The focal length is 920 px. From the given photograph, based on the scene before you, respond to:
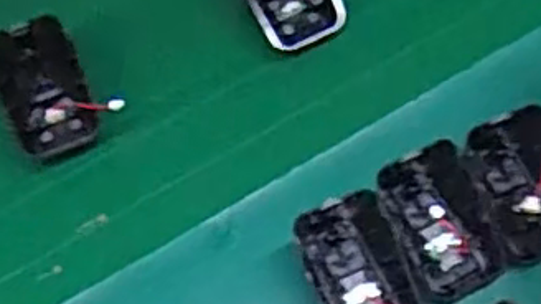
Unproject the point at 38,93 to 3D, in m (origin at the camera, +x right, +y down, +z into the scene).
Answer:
(-0.121, -0.030, 0.491)

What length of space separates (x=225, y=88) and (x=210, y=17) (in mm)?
49

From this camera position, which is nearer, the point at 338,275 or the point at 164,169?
the point at 338,275

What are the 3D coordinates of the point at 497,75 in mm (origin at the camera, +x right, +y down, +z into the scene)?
(123, -41, 502)

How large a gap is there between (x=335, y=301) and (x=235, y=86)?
5.54 inches

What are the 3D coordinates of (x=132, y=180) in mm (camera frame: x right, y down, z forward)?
(-72, 15, 484)

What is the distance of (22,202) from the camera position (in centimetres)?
48.2

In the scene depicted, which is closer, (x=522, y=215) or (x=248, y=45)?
(x=522, y=215)

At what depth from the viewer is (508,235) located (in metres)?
0.439

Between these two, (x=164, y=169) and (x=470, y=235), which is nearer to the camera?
(x=470, y=235)

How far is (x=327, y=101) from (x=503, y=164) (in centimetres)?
10.4

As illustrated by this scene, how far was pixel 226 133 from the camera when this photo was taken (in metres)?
0.497

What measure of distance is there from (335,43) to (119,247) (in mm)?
162

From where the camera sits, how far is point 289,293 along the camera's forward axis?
0.442m

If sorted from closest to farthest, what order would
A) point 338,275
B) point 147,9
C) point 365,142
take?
point 338,275
point 365,142
point 147,9

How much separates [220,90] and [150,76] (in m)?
0.039

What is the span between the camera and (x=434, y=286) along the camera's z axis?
0.438m

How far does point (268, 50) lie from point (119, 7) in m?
0.090

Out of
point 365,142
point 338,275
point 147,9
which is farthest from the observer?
point 147,9

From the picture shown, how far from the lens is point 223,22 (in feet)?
1.742

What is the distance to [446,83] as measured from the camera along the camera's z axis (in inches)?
19.74

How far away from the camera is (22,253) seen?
0.470 meters

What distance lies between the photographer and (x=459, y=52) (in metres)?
0.511
